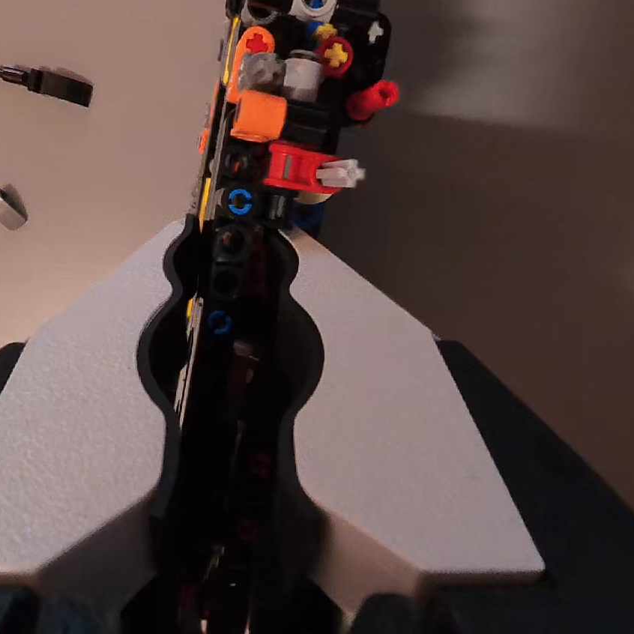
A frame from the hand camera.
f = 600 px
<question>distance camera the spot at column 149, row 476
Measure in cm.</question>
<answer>7.1</answer>
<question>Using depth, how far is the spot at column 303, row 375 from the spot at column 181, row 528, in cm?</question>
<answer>4.2</answer>
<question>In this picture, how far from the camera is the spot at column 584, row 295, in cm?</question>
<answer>22.1</answer>
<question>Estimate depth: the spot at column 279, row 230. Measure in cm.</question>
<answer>12.2</answer>
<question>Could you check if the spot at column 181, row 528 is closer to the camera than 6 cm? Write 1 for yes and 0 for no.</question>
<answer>0</answer>
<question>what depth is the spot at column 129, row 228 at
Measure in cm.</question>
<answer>21.6</answer>
